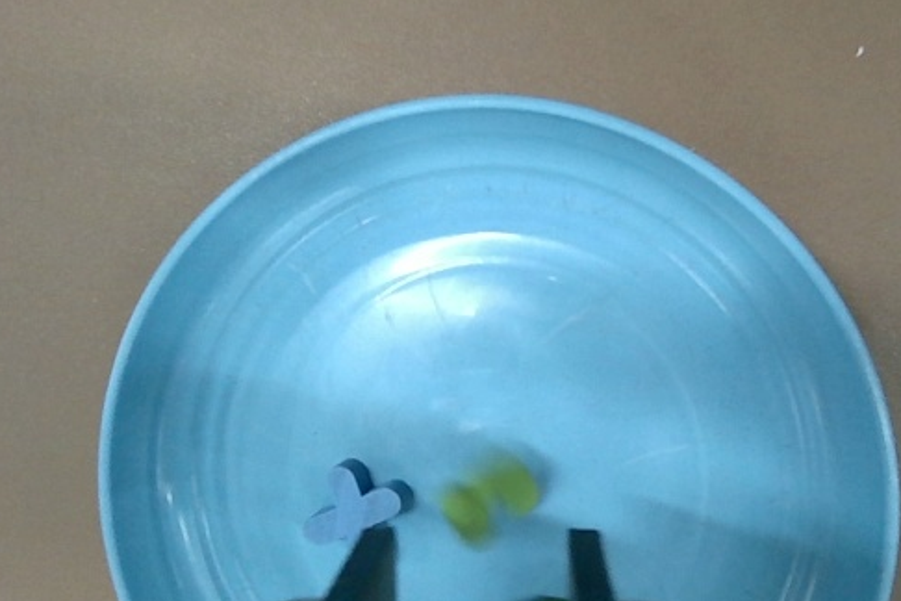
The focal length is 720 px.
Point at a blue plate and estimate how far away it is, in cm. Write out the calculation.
Location: (462, 277)
Endpoints: (103, 517), (858, 337)
Size in the image = sqrt((858 - 103)**2 + (517 - 337)**2) = 776 px
True size ~ 19.3 cm
Depth = focal length * true size / size in the image = 720 * 19.3 / 776 = 17.9 cm
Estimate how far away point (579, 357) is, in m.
0.192
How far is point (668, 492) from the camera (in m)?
0.192
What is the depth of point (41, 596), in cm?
22.0
